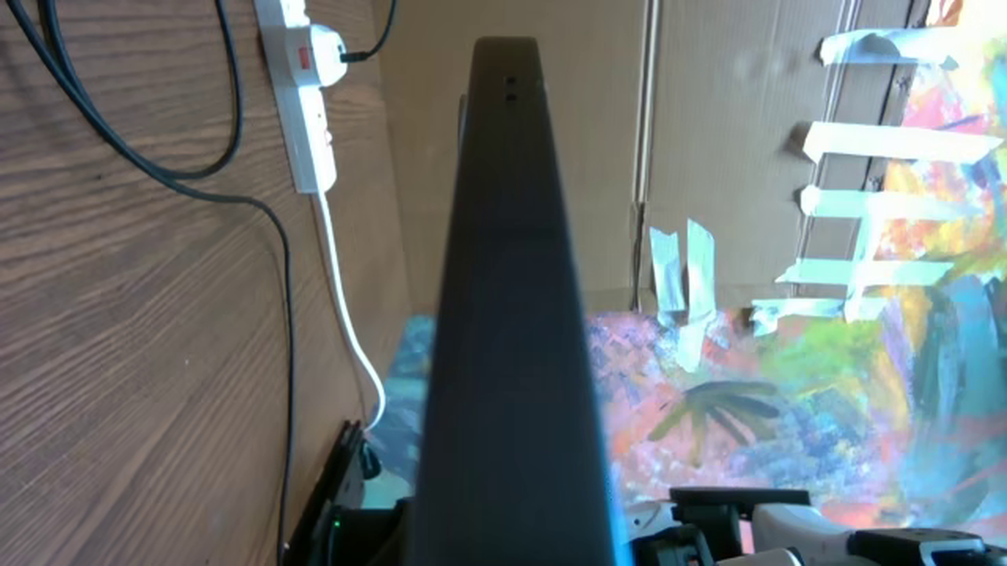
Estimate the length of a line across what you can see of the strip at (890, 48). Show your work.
Real size ≈ 22.1 cm
Edges: (820, 48), (959, 48)
Apparent size = 959 - 820 = 139 px
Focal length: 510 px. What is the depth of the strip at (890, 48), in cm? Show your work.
Distance = focal length * real size / apparent size = 510 * 22.1 / 139 = 81.1 cm
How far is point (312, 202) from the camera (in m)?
0.54
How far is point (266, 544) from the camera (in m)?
0.43
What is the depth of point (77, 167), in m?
0.26
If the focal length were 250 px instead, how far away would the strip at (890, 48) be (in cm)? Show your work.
Distance = focal length * real size / apparent size = 250 * 22.1 / 139 = 39.7 cm
